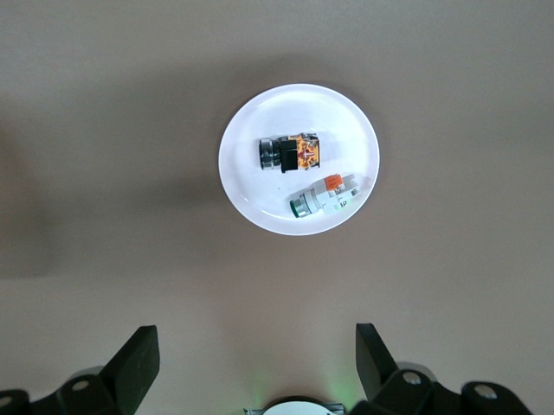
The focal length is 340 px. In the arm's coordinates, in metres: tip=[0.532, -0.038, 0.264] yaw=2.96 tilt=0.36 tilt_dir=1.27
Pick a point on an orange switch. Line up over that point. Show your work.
Orange switch: at (290, 153)
Going straight down, the gripper lands at: (276, 166)
Error right in the picture ≈ 0.016 m
Error up in the picture ≈ 0.015 m
Picture right, in the arm's axes = (cos(yaw), sin(yaw)) = (cos(2.96), sin(2.96)) = (-0.984, 0.181)
Picture up, in the arm's axes = (-sin(yaw), cos(yaw)) = (-0.181, -0.984)
Move = error right × picture right + error up × picture up = 0.016 × (-0.984, 0.181) + 0.015 × (-0.181, -0.984) = (-0.018, -0.012) m
New position = tip + move = (0.532, -0.038) + (-0.018, -0.012) = (0.514, -0.050) m
Distance to move = √((-0.018)² + (-0.012)²) = 0.022 m
Lined up already (within 0.02 m)? 0.022 ≥ 0.02, so no
